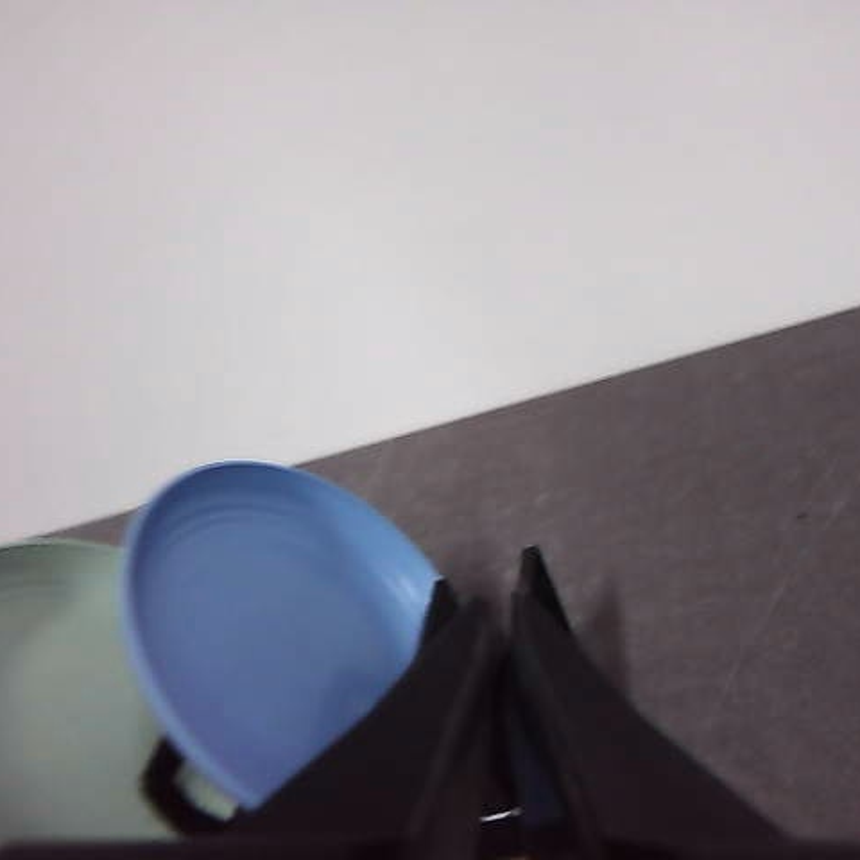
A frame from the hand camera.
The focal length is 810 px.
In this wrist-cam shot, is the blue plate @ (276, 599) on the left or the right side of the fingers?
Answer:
Left
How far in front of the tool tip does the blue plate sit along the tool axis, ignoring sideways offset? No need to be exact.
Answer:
Approximately 24 cm
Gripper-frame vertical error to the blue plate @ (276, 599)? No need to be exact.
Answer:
15 cm down
